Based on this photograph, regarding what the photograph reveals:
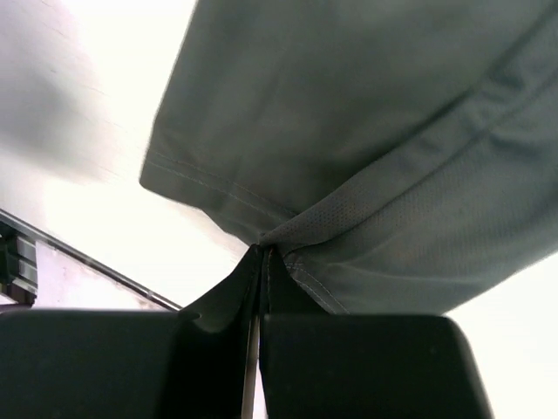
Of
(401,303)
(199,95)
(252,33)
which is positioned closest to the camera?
(252,33)

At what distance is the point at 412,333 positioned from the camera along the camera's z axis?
1.29 inches

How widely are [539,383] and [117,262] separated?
11.34 inches

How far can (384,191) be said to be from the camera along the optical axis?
15.3cm

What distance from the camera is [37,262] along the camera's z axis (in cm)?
27.5

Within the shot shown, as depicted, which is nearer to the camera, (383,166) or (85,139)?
(383,166)

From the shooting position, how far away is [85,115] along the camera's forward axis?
0.613 ft

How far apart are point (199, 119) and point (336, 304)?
0.401ft

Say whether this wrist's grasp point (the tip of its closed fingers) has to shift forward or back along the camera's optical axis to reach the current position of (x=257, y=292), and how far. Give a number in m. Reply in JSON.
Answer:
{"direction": "back", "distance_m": 0.055}

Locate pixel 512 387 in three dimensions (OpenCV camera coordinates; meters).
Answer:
(0.146, 0.108, 0.211)

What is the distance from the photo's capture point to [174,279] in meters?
0.243

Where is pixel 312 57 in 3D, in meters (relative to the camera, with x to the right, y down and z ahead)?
(0.014, -0.064, 0.138)

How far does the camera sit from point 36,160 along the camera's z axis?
216 mm

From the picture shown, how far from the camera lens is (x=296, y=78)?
0.144 meters

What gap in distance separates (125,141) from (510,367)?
0.261m

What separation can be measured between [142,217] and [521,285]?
0.218m

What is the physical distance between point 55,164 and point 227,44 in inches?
5.66

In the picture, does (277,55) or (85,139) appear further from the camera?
(85,139)

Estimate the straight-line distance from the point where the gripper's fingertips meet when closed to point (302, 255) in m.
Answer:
0.030

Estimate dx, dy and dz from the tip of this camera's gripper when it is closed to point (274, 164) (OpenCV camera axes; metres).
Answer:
(0.004, -0.041, 0.020)

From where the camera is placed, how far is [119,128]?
18.6cm

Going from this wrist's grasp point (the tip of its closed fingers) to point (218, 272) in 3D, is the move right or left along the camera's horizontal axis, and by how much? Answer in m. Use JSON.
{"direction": "left", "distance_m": 0.034}

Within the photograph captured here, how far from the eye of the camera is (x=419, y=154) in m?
0.144

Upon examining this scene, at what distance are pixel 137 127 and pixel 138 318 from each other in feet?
0.560

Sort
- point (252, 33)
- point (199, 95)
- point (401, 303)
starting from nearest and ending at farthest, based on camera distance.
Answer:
point (252, 33)
point (199, 95)
point (401, 303)

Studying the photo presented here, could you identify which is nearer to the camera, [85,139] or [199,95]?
[199,95]

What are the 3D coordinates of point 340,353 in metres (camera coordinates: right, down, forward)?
(0.006, 0.013, 0.032)
